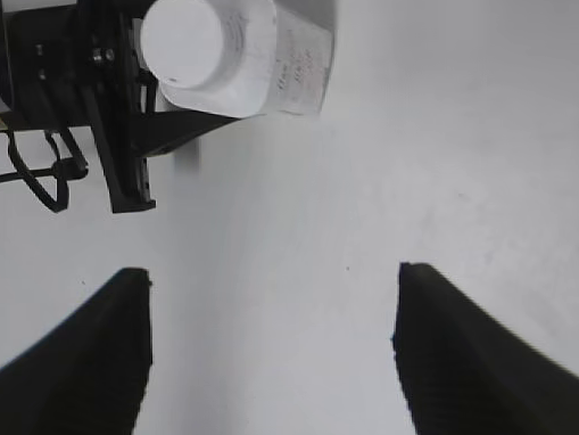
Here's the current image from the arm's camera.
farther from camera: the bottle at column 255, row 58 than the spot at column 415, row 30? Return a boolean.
false
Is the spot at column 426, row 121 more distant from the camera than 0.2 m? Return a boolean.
true
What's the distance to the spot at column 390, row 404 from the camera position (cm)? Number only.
36.4
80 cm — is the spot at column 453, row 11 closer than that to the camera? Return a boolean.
true
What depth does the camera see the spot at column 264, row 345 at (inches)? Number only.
15.3
